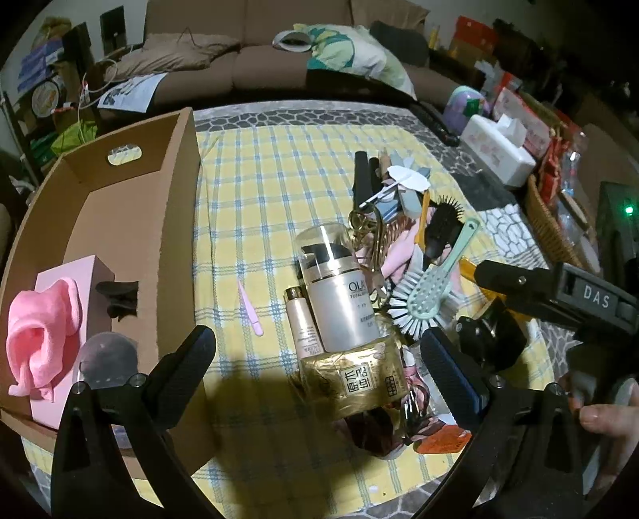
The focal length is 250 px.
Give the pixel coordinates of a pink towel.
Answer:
[40,331]

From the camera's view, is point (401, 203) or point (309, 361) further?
point (401, 203)

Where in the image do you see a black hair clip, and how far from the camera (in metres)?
[117,298], 0.171 metres

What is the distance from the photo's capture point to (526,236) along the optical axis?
320 millimetres

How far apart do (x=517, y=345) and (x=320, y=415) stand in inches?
8.61

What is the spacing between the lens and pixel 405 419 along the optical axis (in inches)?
6.42

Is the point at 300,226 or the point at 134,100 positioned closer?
the point at 300,226

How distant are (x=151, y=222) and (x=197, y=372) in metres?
0.11

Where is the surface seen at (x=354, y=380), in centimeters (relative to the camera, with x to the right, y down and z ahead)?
(2.6, 8.8, 16.0)

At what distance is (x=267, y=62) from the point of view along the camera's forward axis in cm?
72.1

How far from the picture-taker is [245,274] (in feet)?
0.76

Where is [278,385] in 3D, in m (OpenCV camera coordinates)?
(-0.032, 0.103, 0.180)

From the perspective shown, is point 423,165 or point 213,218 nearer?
point 213,218

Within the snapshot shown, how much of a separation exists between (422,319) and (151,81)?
3.611 ft

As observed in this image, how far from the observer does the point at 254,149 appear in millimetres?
346

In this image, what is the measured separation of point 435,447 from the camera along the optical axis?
0.14m

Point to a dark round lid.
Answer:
(108, 355)

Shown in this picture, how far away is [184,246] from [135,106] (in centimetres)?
89.9

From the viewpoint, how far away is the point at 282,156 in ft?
1.12

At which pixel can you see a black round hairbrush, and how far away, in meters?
[444,223], 0.277 meters

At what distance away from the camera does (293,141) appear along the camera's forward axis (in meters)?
0.37
